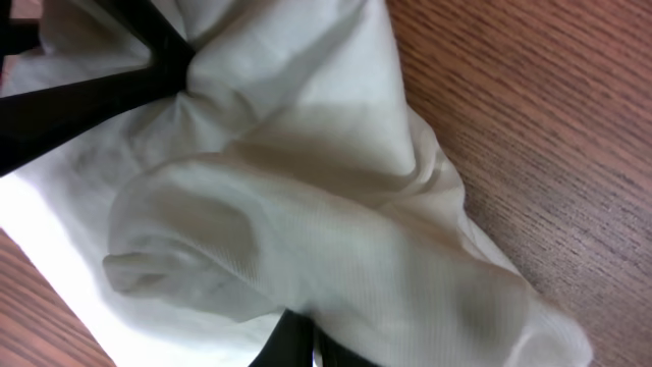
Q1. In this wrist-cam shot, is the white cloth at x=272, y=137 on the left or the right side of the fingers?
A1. left

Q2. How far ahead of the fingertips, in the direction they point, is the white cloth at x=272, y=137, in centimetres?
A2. 3 centimetres

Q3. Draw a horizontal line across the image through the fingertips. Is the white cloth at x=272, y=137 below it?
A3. no

